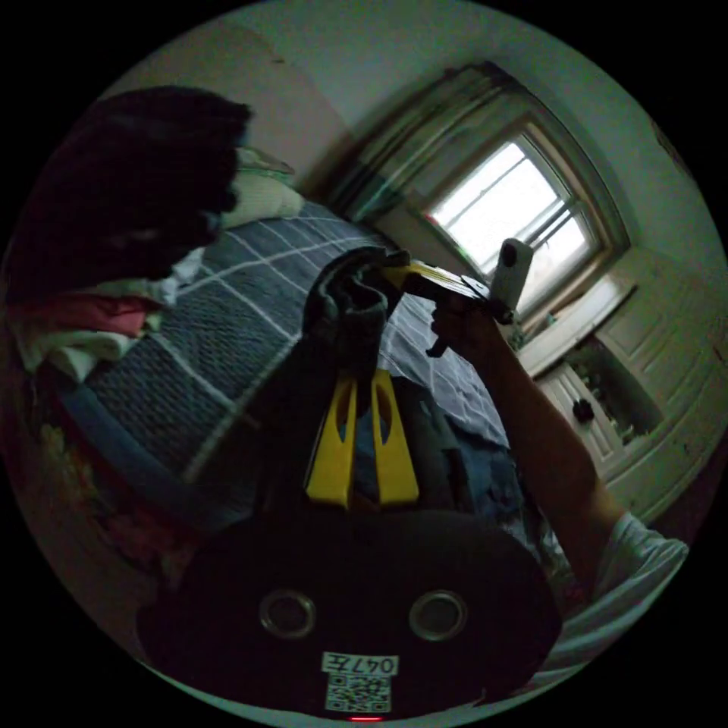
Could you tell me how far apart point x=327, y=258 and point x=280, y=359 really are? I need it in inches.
26.9
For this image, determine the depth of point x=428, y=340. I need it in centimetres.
109.3
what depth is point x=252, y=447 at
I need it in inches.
11.0
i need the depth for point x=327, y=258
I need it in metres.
0.884
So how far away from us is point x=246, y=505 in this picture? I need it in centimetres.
22.4
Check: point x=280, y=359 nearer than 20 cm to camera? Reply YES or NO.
NO
